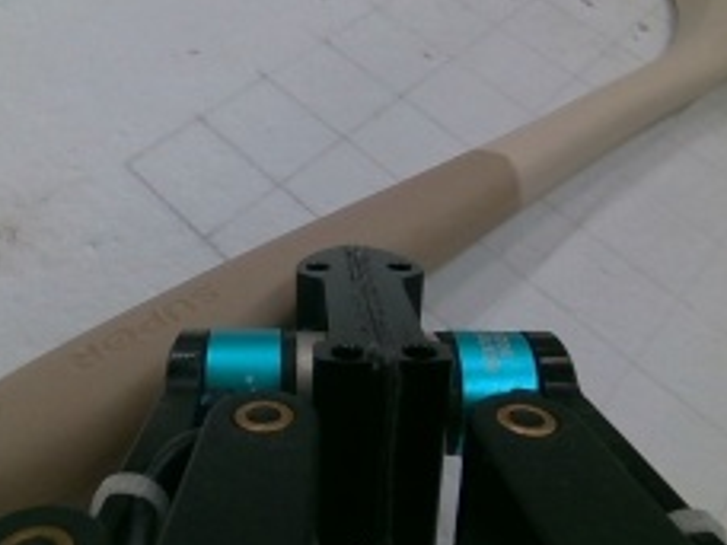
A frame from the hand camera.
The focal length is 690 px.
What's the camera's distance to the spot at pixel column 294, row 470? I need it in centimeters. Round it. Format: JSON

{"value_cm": 6}

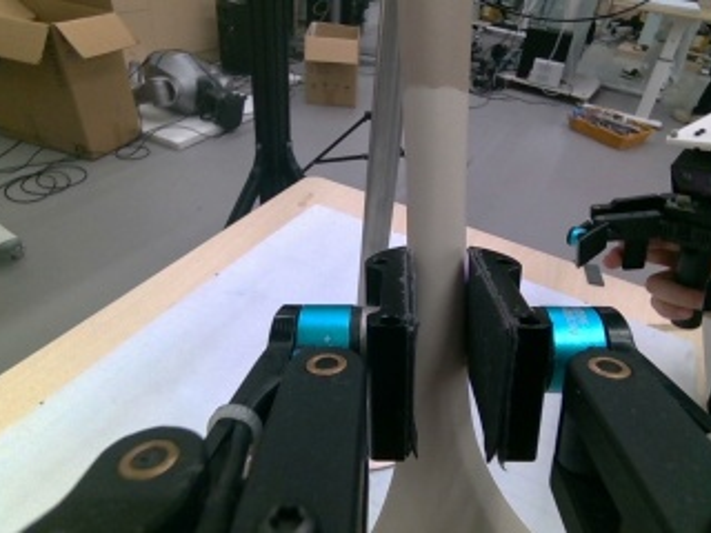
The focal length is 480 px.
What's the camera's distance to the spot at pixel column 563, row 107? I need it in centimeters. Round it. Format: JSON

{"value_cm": 318}

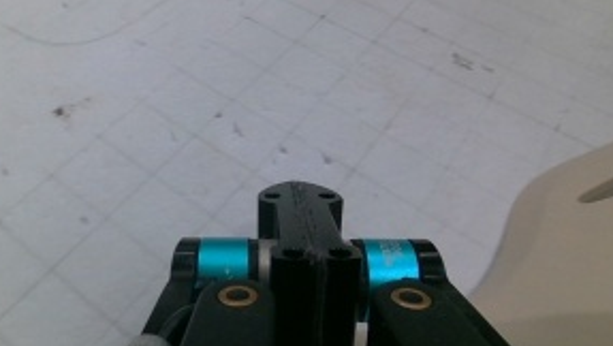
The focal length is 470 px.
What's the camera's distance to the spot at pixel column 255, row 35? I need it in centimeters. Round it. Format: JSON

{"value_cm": 18}

